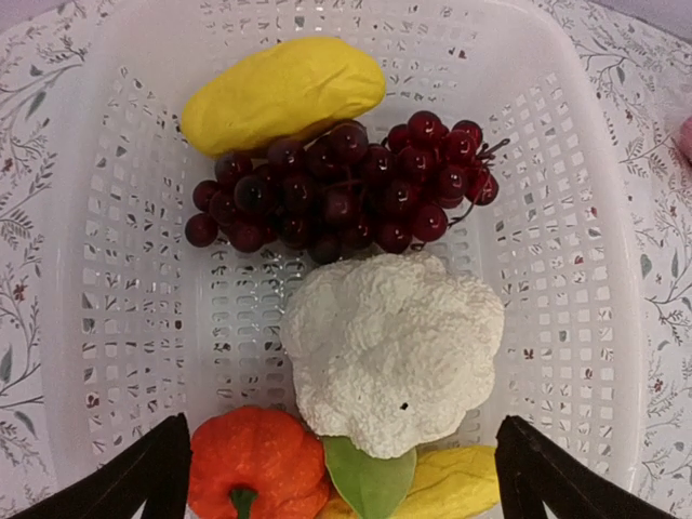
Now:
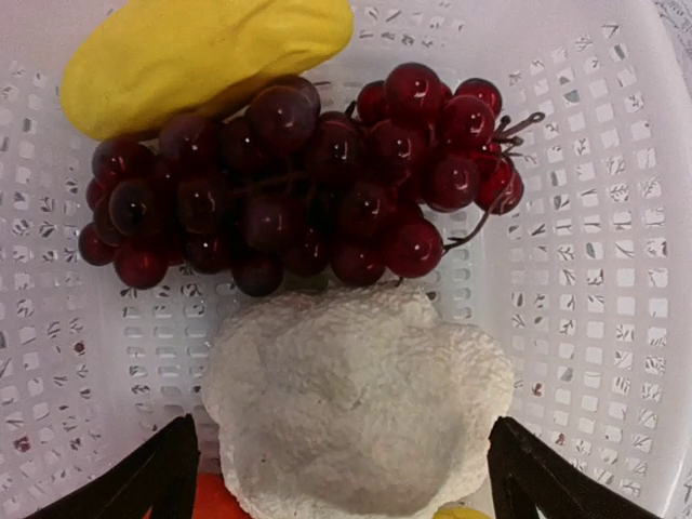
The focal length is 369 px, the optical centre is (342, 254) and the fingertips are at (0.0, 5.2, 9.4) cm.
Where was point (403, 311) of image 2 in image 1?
[425, 263]
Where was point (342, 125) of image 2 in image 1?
[383, 149]
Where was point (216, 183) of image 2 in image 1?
[307, 181]
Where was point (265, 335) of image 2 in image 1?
[336, 279]
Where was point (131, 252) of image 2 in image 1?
[243, 225]
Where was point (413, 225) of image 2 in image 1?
[428, 207]
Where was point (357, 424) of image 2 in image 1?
[402, 322]
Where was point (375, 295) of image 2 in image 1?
[406, 255]
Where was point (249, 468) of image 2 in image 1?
[327, 364]
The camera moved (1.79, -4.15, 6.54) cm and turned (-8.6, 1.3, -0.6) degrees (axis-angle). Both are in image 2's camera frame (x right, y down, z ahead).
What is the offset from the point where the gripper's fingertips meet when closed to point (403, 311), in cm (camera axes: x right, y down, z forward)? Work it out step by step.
Same point in image 1: (425, 263)
Lens distortion: small
Corrected for the turn = (425, 263) rotated by (8.6, -1.3, 0.6) degrees = (417, 208)
Disparity in y = 208 - 311 = -103 px
Pixels from centre = 208 - 254 = -46 px
Depth = (focal length * move down - pixels from centre * move ahead) / disparity = (369 * (-4.15) - (-46) * 6.54) / (-103) = (-1531.35 - (-300.84)) / (-103) = -1230.51 / (-103) = 11.9 cm
Right of the camera = (x - centre x) * depth / focal length = (403 - 342) * 11.9 / 369 = 2.0 cm
Down from the camera = (y - centre y) * depth / focal length = (311 - 254) * 11.9 / 369 = 1.8 cm
From the fingertips = (right, down, depth) - fingertips = (2.0, 1.8, 11.9) - (0.0, 5.2, 9.4) = (2.0, -3.4, 2.5) cm
Between the fingers? no
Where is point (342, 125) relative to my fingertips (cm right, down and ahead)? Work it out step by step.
Same point in image 1: (383, 149)
Lens distortion: small
Corrected for the turn = (383, 149) rotated by (8.6, -1.3, 0.6) degrees = (378, 87)
Disparity in y = 87 - 125 = -38 px
Pixels from centre = 87 - 254 = -167 px
Depth = (focal length * move down - pixels from centre * move ahead) / disparity = (369 * (-4.15) - (-167) * 6.54) / (-38) = (-1531.35 - (-1092.18)) / (-38) = -439.17 / (-38) = 11.6 cm
Right of the camera = (x - centre x) * depth / focal length = (342 - 342) * 11.6 / 369 = 0.0 cm
Down from the camera = (y - centre y) * depth / focal length = (125 - 254) * 11.6 / 369 = -4.1 cm
From the fingertips = (right, down, depth) - fingertips = (0.0, -4.1, 11.6) - (0.0, 5.2, 9.4) = (0.0, -9.3, 2.2) cm
Between the fingers? no
